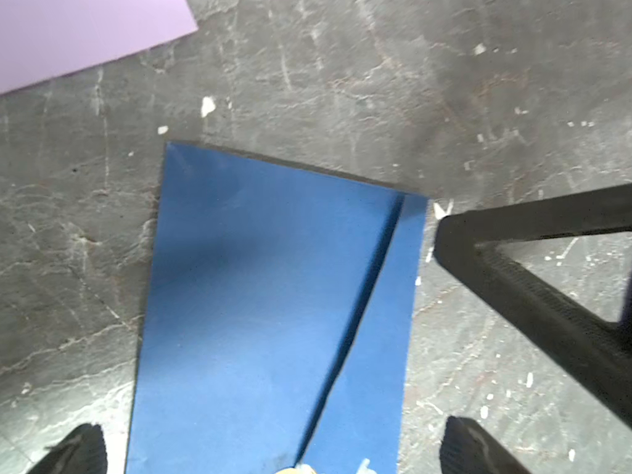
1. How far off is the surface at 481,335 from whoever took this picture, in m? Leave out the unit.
0.207
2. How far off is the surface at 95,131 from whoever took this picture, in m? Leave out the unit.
0.111
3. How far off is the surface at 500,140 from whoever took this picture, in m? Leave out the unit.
0.208
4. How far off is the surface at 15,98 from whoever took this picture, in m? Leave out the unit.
0.100
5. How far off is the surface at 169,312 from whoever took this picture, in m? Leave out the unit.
0.125
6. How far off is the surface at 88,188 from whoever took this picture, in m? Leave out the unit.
0.111
